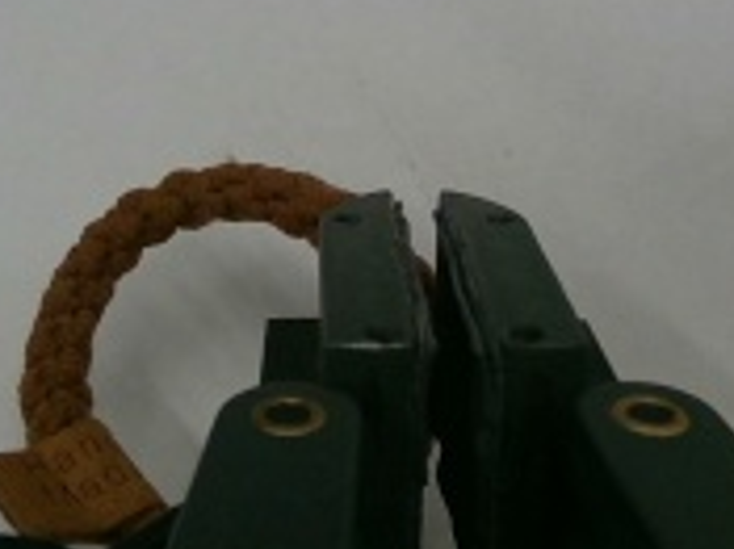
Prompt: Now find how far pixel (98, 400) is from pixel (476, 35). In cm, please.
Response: 8.9

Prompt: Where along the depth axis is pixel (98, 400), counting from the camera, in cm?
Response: 12.5

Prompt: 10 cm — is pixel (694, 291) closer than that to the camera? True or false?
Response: false

